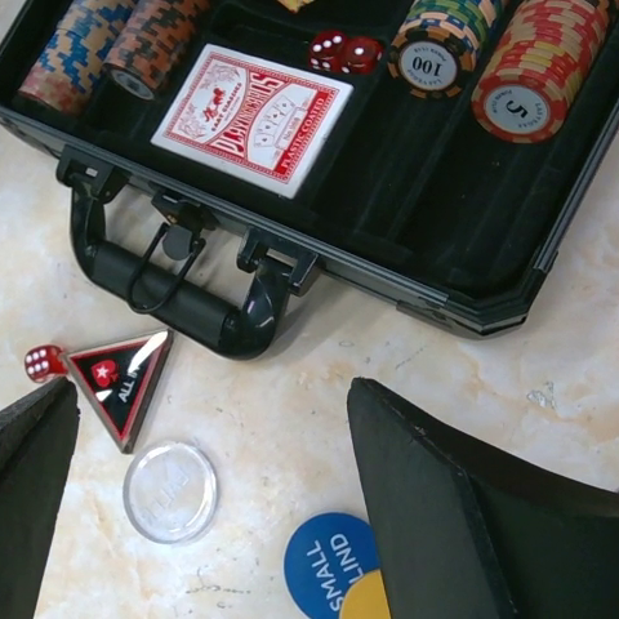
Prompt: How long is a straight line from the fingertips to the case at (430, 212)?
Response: 160 mm from the fingertips.

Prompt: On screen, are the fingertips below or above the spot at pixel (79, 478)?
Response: In the picture, the fingertips are above the spot at pixel (79, 478).

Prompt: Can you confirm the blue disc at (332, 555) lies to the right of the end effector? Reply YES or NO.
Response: YES

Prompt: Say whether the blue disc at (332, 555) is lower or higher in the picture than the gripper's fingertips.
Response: In the picture, the blue disc at (332, 555) appears lower than the gripper's fingertips.

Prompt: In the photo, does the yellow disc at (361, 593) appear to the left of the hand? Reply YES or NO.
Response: NO

